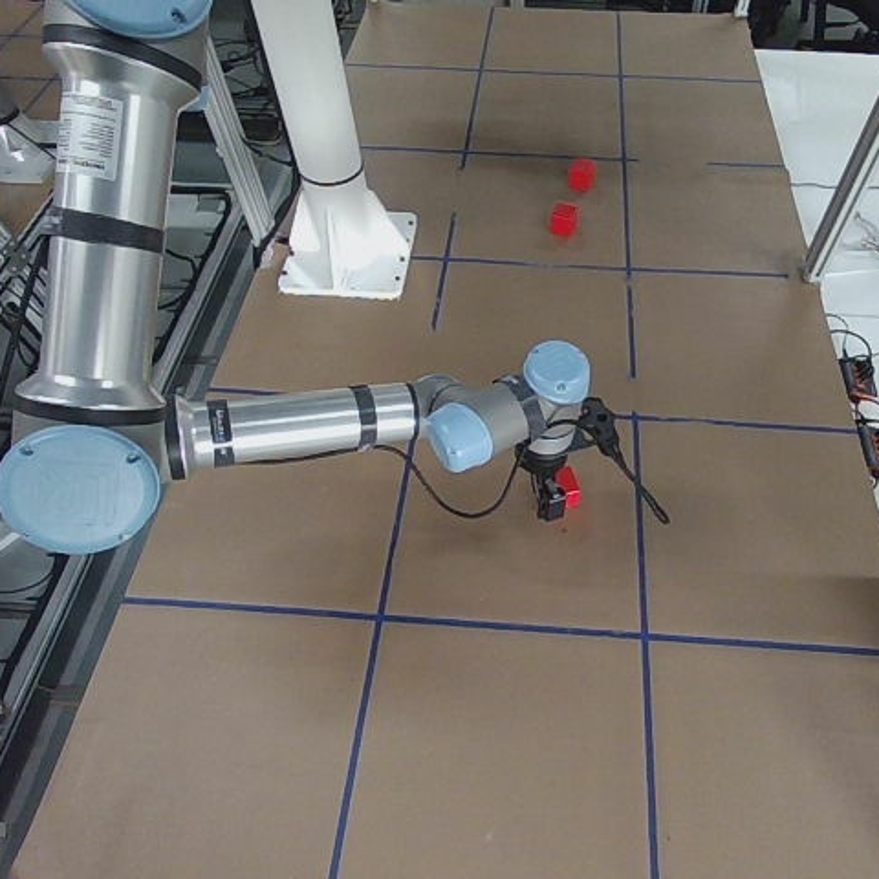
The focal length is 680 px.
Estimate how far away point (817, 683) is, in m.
0.97
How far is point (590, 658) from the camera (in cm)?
98.8
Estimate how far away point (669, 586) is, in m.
1.05
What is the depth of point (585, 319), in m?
1.39
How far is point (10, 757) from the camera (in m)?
1.64
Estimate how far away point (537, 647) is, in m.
1.00
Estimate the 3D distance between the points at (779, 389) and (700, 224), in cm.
49.2
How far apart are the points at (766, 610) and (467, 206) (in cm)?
108.9
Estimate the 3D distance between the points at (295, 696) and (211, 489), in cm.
39.2
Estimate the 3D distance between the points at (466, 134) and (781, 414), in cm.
109.8
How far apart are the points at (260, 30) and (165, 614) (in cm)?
92.2
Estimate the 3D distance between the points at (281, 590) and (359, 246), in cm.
72.9
